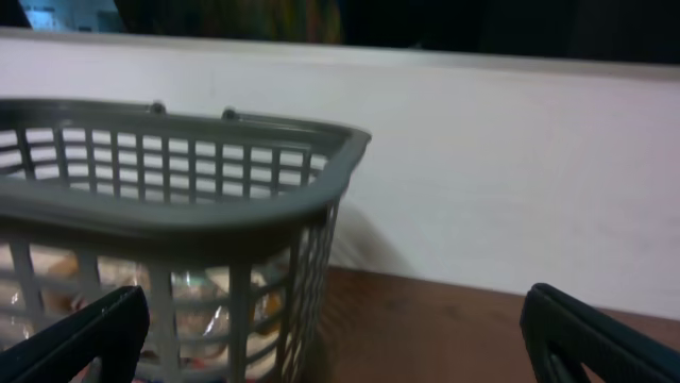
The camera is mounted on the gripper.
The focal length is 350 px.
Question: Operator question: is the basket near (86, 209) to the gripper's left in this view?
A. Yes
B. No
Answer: A

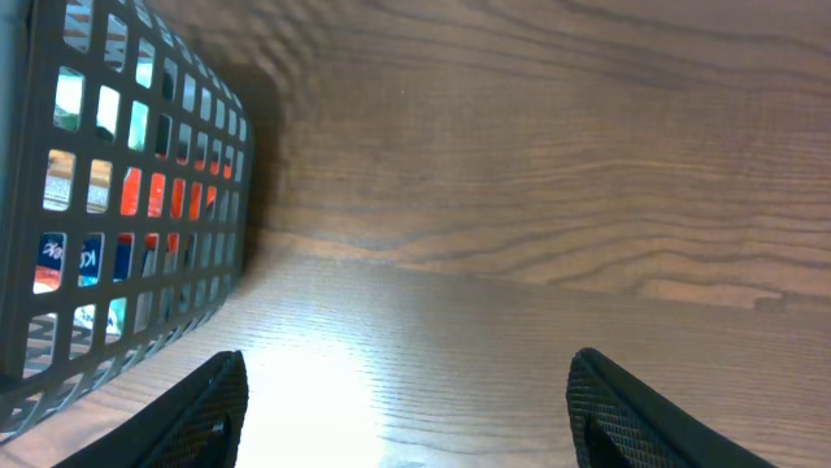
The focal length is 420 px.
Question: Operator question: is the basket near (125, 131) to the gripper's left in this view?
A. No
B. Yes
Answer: B

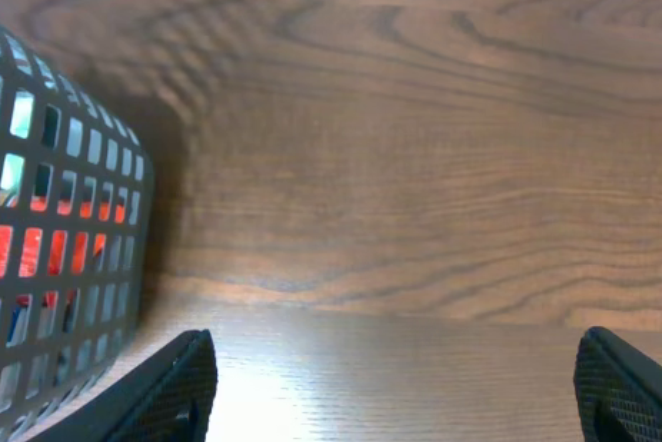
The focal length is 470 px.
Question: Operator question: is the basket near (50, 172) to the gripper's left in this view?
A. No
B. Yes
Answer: B

